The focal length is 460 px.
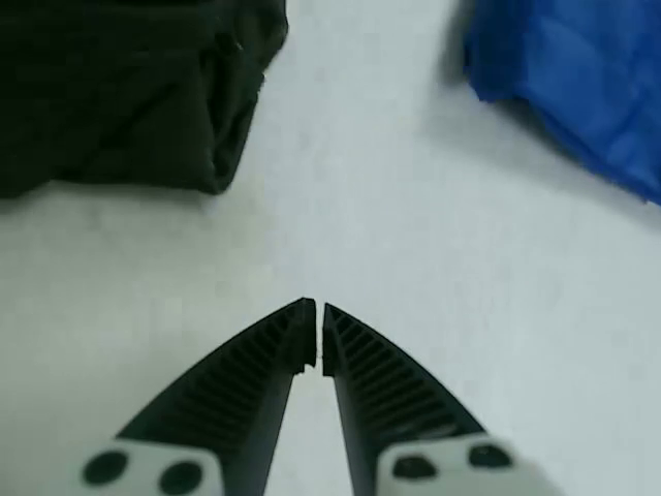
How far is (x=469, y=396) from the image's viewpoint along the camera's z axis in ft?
0.613

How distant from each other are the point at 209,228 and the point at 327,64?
7.8cm

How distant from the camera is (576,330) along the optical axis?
0.631 feet

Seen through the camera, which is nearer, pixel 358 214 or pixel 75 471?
pixel 75 471

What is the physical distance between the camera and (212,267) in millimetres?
175

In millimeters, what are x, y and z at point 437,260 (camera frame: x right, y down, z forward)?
(38, 5, 185)

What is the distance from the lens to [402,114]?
7.22 inches

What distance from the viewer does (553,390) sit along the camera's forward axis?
0.191 meters

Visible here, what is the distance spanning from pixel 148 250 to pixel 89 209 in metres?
0.025

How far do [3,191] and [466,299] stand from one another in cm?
17.5

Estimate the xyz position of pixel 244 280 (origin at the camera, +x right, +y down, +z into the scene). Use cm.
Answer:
(-3.7, 1.2, 17.7)

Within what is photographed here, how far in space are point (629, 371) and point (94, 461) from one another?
7.94 inches

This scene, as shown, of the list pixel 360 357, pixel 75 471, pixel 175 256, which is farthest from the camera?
pixel 175 256

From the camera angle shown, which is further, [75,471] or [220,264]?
[220,264]

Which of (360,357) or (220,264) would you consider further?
(220,264)

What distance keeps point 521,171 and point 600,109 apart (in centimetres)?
3.5

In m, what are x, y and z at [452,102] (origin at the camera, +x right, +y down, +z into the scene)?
(0.044, -0.058, 0.186)

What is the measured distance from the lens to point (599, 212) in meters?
0.193

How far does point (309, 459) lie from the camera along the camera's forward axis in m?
0.180

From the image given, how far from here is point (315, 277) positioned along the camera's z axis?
0.180 m

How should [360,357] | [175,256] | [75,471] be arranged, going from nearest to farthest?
[75,471]
[360,357]
[175,256]

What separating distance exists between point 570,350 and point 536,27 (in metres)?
0.125

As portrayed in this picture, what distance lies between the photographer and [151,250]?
0.173 m
